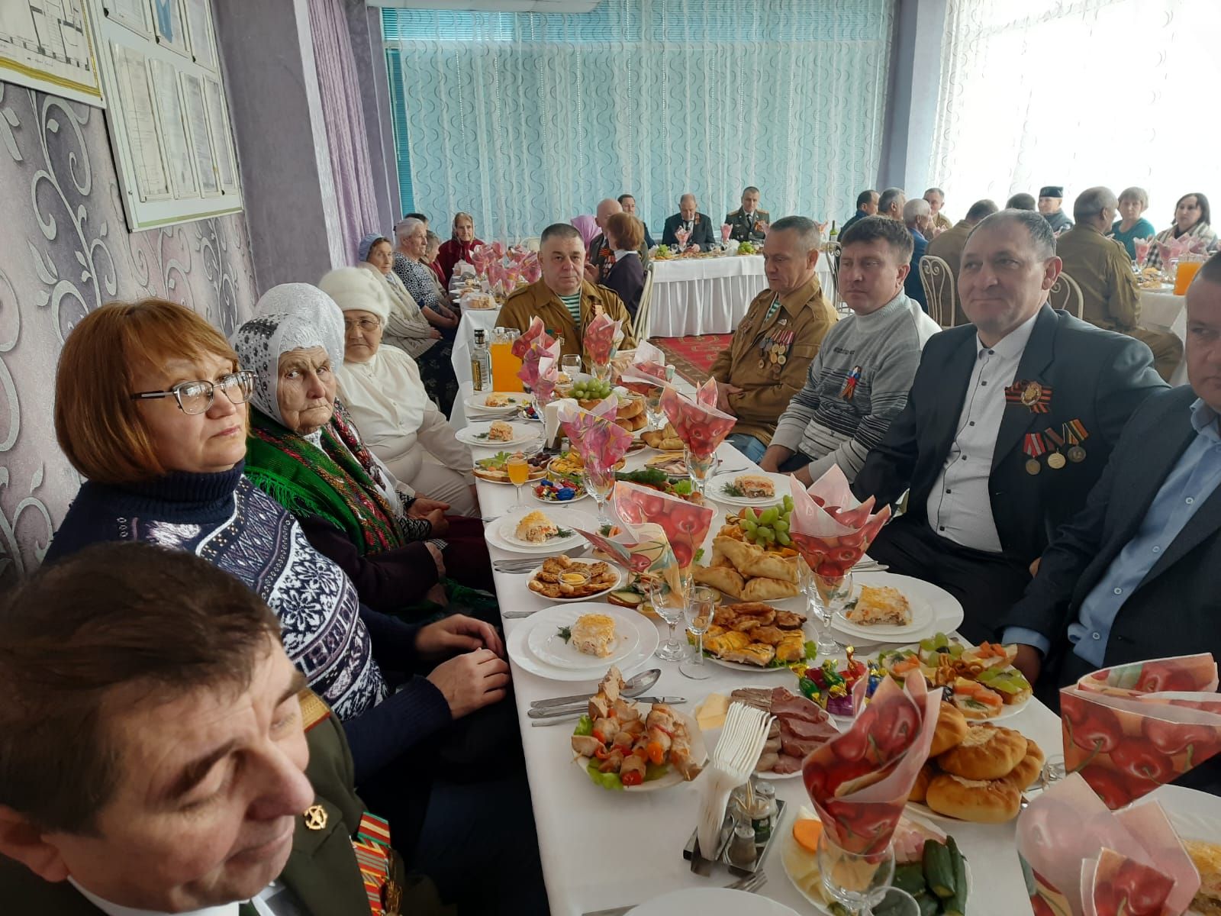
[request] If I'm looking through this camera, how far away is the bread roll at pixel (974,799), in centimeters? A rough figure will do. Write numbers in words.
[reply] ninety-five centimetres
[request] Do you know how wide the white plate at pixel (586,675) is, in centimeters? A rough figure will do. Write numbers in words.
[reply] twenty-three centimetres
[request] how long is the thing, the bread roll at pixel (974,799)
[centimeters] A rough figure will do. Write numbers in words.
[reply] ten centimetres
[request] dist the bread roll at pixel (974,799) to the white plate at pixel (586,675), in centimeters? A rough figure will do. Write numbers in words.
[reply] fifty-three centimetres
[request] Would you say the baked pastry at pixel (984,753) or the white plate at pixel (586,675) is farther from the camera?
[reply] the white plate
